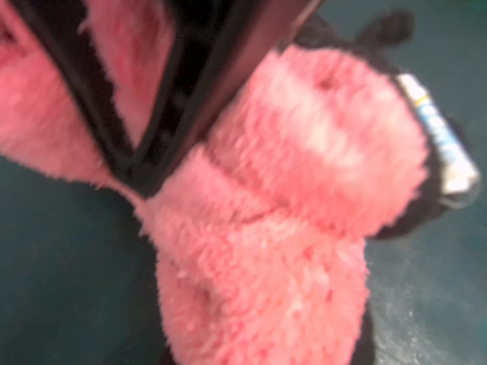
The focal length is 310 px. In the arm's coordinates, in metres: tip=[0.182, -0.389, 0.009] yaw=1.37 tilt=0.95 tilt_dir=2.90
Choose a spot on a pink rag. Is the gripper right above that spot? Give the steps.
Pink rag: pixel (302, 171)
Going straight down, the gripper lands at: (230, 340)
Gap right in the picture: about 0.008 m
Gap up in the picture: about 0.024 m
Picture right, in the arm's axes = (cos(yaw), sin(yaw)) = (cos(1.37), sin(1.37)) = (0.199, 0.980)
Picture up, in the arm's axes = (-sin(yaw), cos(yaw)) = (-0.980, 0.199)
Move = gap right * picture right + gap up * picture up = 0.008 * (0.199, 0.980) + 0.024 * (-0.980, 0.199) = (-0.022, 0.013) m
New position = tip + move = (0.182, -0.389) + (-0.022, 0.013) = (0.160, -0.376) m
Length of the move = sqrt((-0.022)^2 + 0.013^2) = 0.026 m
Lined up (within 0.02 m)? 0.026 >= 0.02, so no
